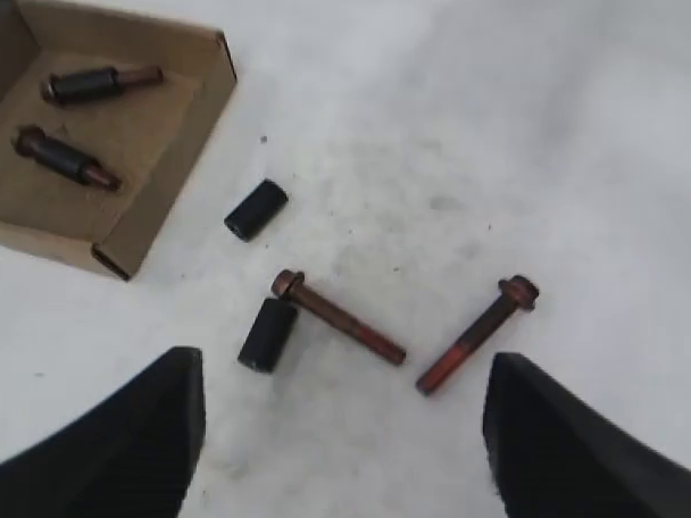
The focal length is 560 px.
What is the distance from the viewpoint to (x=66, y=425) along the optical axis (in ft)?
0.27

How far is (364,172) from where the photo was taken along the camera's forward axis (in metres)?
0.31

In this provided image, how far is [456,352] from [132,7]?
1.067 ft

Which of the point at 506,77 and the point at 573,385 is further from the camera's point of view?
the point at 506,77

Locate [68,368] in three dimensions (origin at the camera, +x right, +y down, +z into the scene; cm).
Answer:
(-13.8, 5.5, 28.3)

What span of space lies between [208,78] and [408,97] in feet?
0.38

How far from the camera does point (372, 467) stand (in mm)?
249

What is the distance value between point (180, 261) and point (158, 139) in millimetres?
85

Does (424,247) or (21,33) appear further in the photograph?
(21,33)

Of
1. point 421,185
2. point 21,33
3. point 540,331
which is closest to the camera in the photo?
point 540,331

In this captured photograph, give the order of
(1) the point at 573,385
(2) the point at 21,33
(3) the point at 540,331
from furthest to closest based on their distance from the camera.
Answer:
(2) the point at 21,33 → (3) the point at 540,331 → (1) the point at 573,385

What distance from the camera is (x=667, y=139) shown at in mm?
307

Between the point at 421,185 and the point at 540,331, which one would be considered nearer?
the point at 540,331

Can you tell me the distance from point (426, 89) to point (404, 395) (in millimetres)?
183

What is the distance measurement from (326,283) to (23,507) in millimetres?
221

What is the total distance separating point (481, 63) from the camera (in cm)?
34.1

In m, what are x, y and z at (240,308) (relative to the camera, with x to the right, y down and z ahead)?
(-0.053, 0.025, 0.285)

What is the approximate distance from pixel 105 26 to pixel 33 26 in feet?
0.18

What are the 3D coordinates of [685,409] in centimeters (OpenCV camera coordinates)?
(14.6, 6.4, 24.7)

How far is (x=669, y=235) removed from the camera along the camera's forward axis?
28.1 cm

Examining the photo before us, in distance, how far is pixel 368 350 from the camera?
27.0 centimetres

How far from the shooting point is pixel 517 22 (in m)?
0.35

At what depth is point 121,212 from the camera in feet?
0.90
